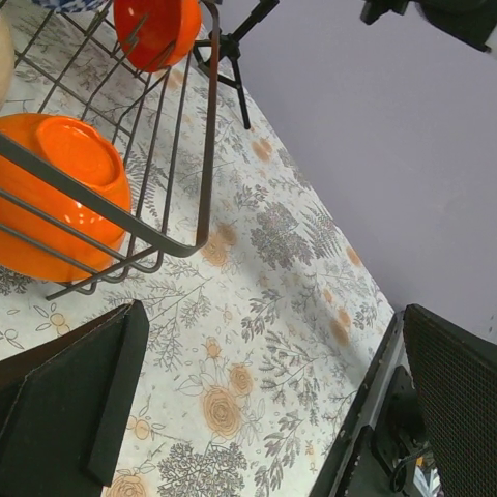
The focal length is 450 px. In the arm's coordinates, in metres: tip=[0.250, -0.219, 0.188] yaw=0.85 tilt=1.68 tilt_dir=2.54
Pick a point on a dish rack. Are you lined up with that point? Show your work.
Dish rack: pixel (118, 121)
Where the gripper would land if it went straight down: (23, 468)
Offset right in the image ~ -0.051 m (measured parallel to the ground, though from here the point appears right of the landing spot)
Offset up in the image ~ 0.320 m
Image right, in the arm's axes = (cos(yaw), sin(yaw)) = (cos(0.85), sin(0.85)) = (0.660, 0.751)
Image up, in the arm's axes = (-sin(yaw), cos(yaw)) = (-0.751, 0.660)
Move = offset right * image right + offset up * image up = -0.051 * (0.660, 0.751) + 0.320 * (-0.751, 0.660) = (-0.274, 0.173) m
Target = tip + move = (0.250, -0.219) + (-0.274, 0.173) = (-0.024, -0.046) m
Distance to move = sqrt((-0.274)**2 + 0.173**2) = 0.324 m
Lined up (within 0.02 m)? 0.324 >= 0.02, so no
